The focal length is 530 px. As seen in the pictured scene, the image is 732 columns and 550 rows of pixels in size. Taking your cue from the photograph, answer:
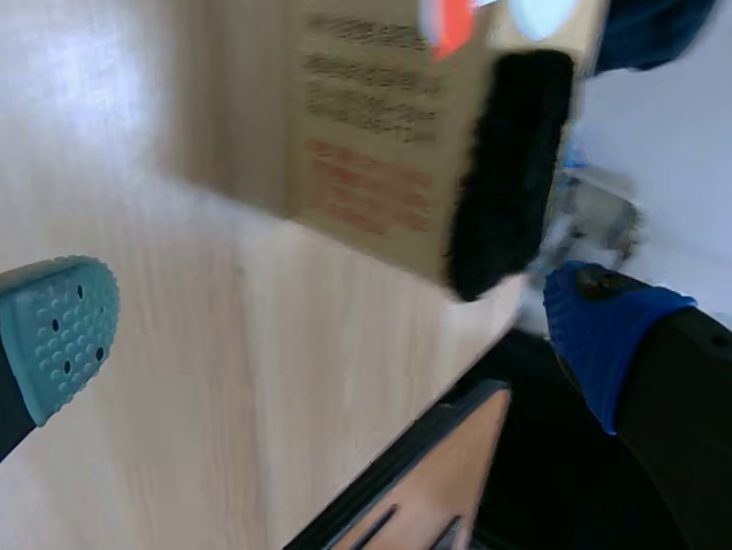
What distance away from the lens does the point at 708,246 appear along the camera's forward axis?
2.047 meters

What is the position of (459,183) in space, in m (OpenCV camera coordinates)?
(0.034, -0.034, 0.193)

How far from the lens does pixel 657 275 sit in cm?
229.8

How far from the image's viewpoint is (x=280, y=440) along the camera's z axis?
1.123ft

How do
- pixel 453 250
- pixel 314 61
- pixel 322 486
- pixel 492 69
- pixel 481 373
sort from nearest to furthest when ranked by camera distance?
pixel 492 69 < pixel 453 250 < pixel 314 61 < pixel 322 486 < pixel 481 373

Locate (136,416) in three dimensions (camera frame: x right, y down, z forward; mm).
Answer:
(-106, 65, 244)

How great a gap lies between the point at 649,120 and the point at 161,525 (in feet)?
5.668

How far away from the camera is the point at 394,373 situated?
1.428 feet

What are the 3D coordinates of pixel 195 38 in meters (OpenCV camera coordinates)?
(-0.065, -0.090, 0.199)

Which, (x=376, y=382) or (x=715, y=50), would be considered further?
(x=715, y=50)

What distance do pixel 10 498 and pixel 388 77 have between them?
0.733ft

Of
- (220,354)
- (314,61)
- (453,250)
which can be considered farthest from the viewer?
(220,354)

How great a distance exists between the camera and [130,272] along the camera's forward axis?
0.215m

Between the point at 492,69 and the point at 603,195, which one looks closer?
the point at 492,69

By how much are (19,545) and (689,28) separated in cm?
71.4

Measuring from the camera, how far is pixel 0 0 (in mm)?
151

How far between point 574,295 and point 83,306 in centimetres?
9.2

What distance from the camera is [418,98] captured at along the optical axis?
0.195 m

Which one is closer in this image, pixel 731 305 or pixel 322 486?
pixel 322 486

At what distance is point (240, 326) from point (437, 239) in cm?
12.3

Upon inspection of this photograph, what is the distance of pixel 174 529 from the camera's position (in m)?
0.294

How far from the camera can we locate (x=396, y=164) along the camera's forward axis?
213mm

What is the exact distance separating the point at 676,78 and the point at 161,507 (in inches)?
61.93
